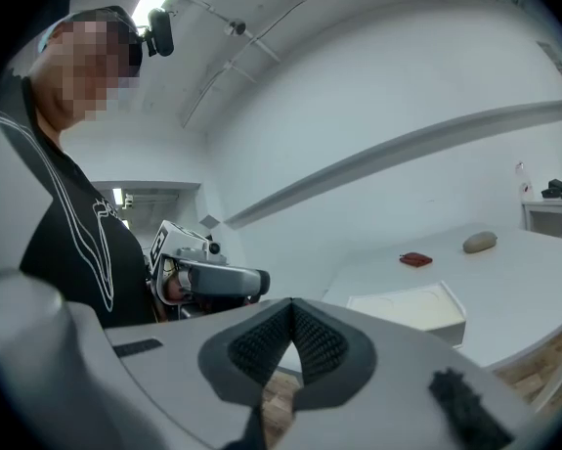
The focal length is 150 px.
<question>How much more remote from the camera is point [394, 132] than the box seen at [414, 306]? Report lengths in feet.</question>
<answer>1.7</answer>
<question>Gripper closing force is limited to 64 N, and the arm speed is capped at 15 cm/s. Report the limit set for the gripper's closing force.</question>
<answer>The gripper's closing force is limited to 64 N.</answer>
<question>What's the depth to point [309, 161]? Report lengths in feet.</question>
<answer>3.7</answer>
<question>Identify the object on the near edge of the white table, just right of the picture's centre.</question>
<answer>A white box.</answer>
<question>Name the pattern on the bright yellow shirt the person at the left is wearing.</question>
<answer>The shirt is black, with white line designs.</answer>
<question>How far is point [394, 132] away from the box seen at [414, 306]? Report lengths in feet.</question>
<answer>3.5</answer>
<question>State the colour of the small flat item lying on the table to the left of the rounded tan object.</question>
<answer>Dark red.</answer>
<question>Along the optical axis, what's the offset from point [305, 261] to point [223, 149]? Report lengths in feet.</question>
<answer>1.4</answer>
